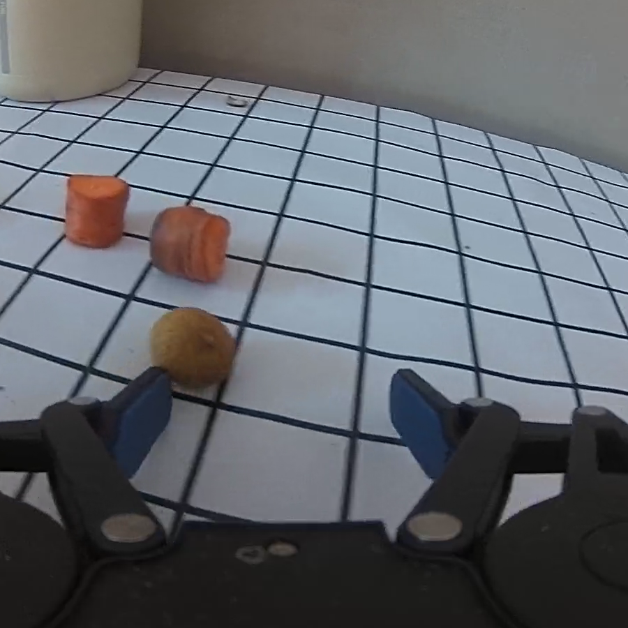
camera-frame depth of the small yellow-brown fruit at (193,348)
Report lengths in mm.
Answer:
About 165 millimeters from the camera.
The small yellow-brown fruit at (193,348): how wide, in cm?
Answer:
Looks like 2.9 centimeters.
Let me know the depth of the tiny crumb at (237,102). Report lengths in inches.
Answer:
About 15.2 inches from the camera.
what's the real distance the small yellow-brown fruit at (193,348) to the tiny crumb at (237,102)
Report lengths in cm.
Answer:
Around 26.5 centimeters, point to point.
